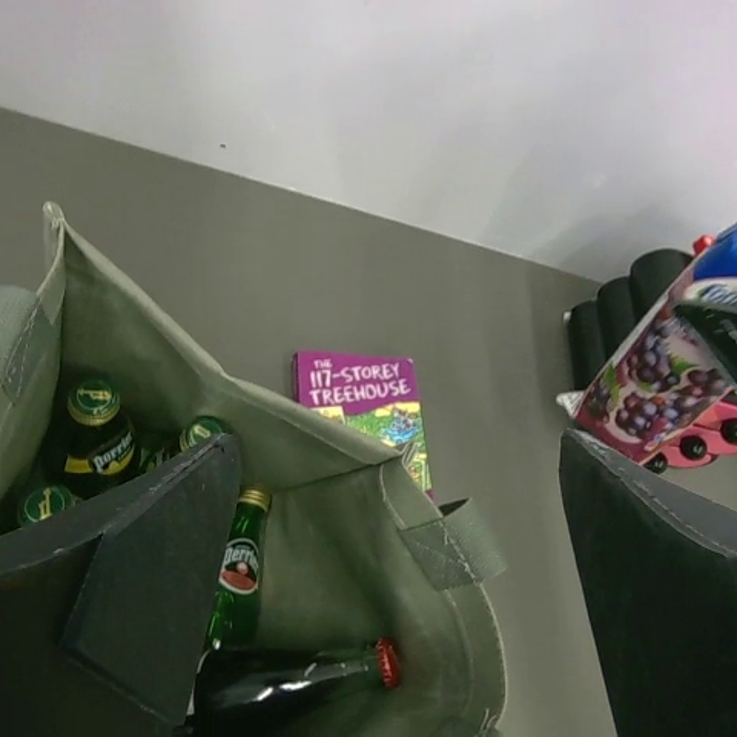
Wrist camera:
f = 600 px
Which has fewer pixel columns between it and the image's right edge: the green cap located at (x=94, y=399) or the green bottle located at (x=234, y=622)? -> The green bottle
Looking at a see-through print of this image from the printed side, is the green bottle located at (x=234, y=622) to the left or right of the green cap located at (x=94, y=399)? -> Right
Suppose a haze effect is added that grows stronger toward the bottom of the picture; which of the green bottle located at (x=234, y=622) or the green cap located at (x=94, y=399) looks hazier? -> The green bottle
